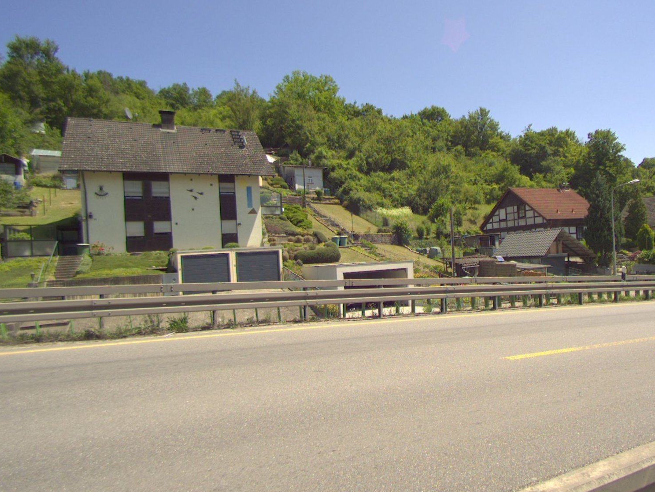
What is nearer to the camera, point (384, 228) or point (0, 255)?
point (0, 255)

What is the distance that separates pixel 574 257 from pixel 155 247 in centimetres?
4156

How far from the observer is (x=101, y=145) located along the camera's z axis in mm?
32854

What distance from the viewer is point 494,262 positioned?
2908 centimetres

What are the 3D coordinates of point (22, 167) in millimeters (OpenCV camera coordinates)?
(-32299, -7949, 49360)

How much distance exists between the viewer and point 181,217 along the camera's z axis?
33.3m

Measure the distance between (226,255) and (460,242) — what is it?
24268 mm

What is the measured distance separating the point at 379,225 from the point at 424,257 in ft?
29.8

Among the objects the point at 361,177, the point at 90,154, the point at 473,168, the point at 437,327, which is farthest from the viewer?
the point at 473,168

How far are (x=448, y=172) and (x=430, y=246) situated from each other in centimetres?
2861

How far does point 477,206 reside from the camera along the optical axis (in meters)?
67.0

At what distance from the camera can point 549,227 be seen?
36729 millimetres

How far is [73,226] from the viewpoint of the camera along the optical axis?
119ft

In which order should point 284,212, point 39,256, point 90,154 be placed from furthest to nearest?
point 284,212, point 90,154, point 39,256

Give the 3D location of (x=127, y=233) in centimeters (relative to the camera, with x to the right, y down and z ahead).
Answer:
(-1394, -86, 3194)

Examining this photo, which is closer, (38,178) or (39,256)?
(39,256)

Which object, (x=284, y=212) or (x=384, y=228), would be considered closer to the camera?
(x=284, y=212)

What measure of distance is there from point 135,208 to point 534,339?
99.9ft

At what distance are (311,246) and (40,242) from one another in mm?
17565

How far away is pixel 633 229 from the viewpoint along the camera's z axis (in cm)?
4956

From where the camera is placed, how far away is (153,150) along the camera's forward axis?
33.7 metres

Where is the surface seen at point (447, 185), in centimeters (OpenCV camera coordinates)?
(1879, -909, 6628)

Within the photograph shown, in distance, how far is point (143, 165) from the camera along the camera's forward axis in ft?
105
